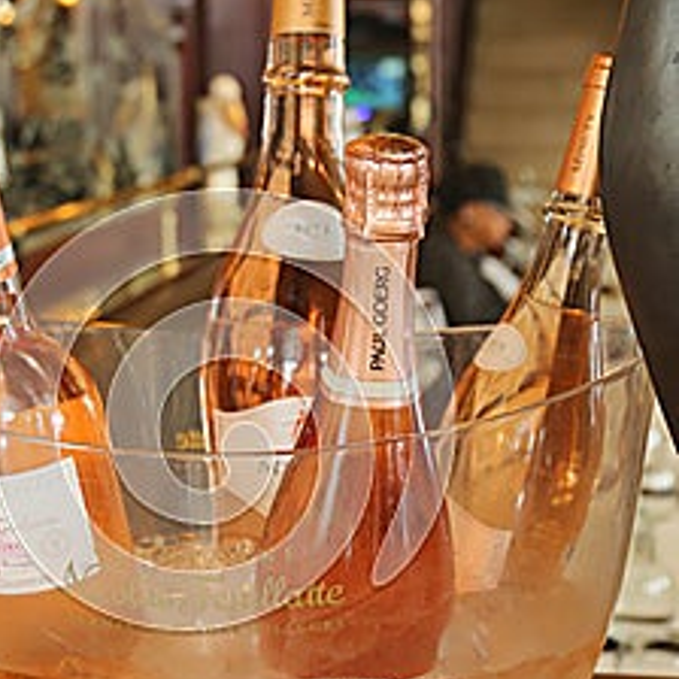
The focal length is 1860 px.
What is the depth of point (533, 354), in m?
0.561
